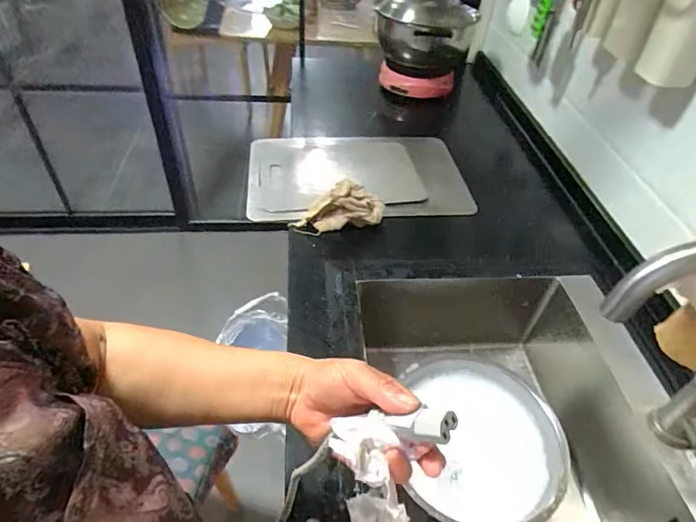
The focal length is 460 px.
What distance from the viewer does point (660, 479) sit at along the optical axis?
573 mm

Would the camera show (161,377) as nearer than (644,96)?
Yes

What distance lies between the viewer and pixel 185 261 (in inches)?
76.73

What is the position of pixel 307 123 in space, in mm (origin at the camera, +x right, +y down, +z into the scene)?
(-159, -540, 1800)

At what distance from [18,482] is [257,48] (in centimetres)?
214.4

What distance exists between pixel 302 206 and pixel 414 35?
0.574 meters

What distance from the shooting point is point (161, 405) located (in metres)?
0.363

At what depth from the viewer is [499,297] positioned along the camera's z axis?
78.7cm

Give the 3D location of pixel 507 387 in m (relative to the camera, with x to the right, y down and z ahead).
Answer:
(0.254, 0.201, 0.726)

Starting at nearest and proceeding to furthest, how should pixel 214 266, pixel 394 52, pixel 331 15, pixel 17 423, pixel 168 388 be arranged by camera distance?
pixel 17 423 → pixel 168 388 → pixel 394 52 → pixel 331 15 → pixel 214 266

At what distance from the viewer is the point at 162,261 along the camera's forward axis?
1962 millimetres

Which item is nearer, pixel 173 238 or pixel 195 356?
pixel 195 356

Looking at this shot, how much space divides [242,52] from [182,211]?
1138 millimetres

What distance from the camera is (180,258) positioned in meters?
1.945

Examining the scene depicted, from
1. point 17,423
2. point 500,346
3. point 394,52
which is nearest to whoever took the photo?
point 17,423

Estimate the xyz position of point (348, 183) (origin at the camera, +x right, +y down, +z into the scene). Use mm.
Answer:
(1, -141, 829)

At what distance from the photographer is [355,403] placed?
342 mm

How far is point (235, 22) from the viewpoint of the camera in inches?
70.40

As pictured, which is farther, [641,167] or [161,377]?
[641,167]

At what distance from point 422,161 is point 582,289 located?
43.5cm

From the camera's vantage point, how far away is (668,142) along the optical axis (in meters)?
0.717

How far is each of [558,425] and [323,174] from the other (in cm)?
65.9

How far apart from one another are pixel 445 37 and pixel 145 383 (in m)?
1.041
